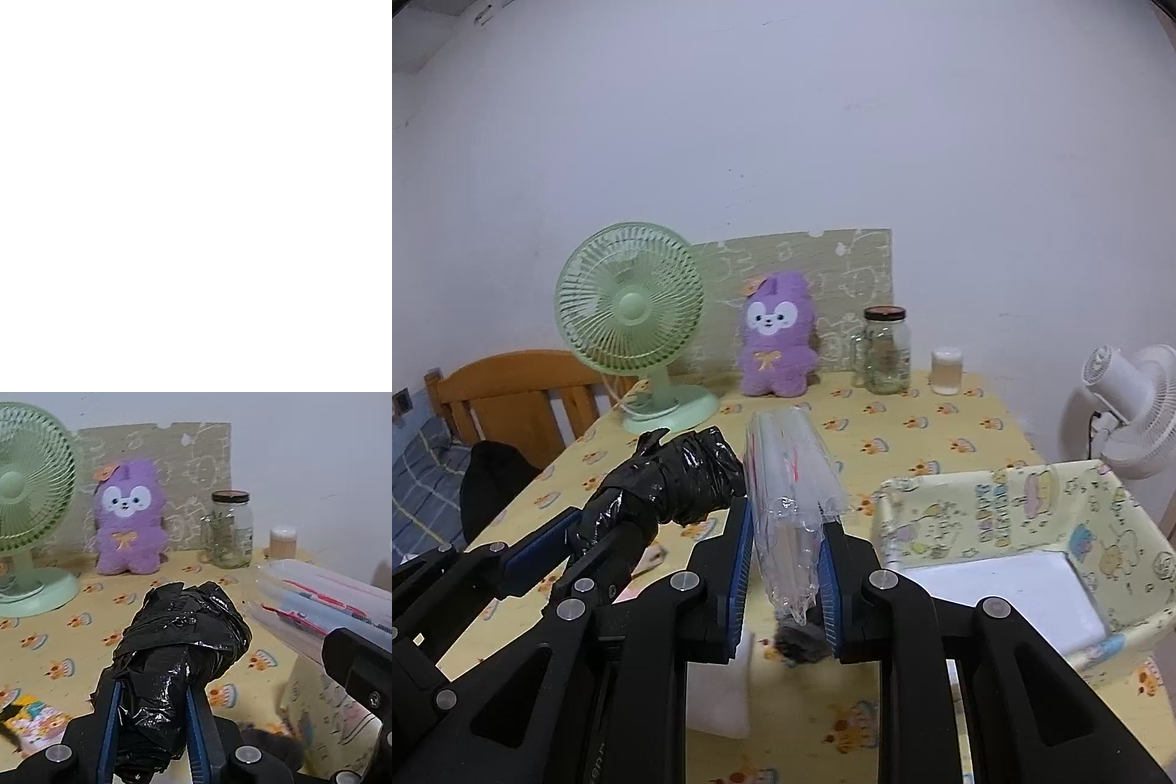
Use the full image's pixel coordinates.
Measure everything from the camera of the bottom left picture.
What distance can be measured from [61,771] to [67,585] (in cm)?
52.7

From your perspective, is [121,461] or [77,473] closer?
[77,473]

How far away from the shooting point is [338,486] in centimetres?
74.9

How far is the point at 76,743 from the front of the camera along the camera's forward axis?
0.08 m

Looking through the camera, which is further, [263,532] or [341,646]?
[263,532]

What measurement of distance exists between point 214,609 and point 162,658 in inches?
1.40

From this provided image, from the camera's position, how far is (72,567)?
0.66 m

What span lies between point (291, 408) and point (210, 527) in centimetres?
34.4

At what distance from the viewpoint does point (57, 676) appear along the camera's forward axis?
35.7 cm

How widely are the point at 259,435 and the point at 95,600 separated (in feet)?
1.61

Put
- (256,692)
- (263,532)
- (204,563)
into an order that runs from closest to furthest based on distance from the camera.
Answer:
(256,692), (204,563), (263,532)

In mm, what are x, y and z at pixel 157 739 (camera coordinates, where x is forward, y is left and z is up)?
(103, 12, -50)

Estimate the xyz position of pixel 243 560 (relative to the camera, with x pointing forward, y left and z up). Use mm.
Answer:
(656, -93, 53)

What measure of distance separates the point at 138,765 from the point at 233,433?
0.69 metres

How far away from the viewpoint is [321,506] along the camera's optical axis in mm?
763

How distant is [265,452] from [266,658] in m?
0.49

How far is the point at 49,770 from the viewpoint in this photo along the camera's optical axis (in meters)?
0.06

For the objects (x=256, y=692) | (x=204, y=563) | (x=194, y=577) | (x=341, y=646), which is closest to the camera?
(x=341, y=646)

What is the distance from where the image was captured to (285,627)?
14.6 cm

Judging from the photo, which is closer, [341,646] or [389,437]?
[341,646]

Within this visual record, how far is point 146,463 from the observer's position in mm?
635

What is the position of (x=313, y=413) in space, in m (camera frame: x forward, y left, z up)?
(0.667, -0.279, 0.397)

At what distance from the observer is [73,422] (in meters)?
0.59
